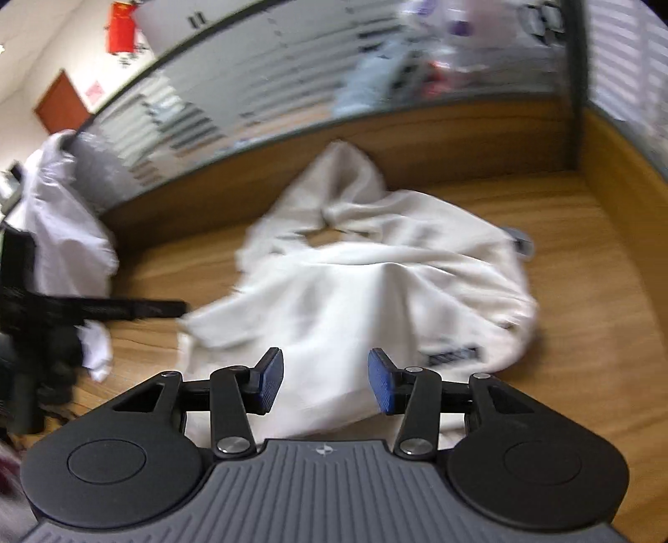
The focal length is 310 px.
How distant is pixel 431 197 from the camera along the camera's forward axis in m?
0.397

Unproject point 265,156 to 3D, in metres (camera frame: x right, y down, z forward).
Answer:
(-0.091, -0.189, 0.455)

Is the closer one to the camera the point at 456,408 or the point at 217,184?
the point at 456,408

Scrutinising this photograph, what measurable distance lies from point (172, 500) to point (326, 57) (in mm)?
449

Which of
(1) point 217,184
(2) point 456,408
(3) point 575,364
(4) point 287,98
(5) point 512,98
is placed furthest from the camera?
(1) point 217,184

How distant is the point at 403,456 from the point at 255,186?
0.505 meters

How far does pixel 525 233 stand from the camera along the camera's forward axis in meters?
0.320

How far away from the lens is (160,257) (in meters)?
0.622

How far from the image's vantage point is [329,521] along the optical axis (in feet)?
0.125

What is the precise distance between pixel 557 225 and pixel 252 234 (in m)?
0.459

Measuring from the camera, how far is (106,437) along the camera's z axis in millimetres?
48

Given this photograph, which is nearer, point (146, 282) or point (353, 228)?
point (353, 228)

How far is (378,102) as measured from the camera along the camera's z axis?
37.2 centimetres

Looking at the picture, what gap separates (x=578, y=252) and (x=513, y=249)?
8.8cm

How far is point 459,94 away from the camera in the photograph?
1.085 feet

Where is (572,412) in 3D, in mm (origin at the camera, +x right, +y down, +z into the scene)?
(220, 119, 189)

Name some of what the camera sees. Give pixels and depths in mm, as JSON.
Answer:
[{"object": "white cloth", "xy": [63, 217], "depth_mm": 469}]

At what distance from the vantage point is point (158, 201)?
0.560 meters
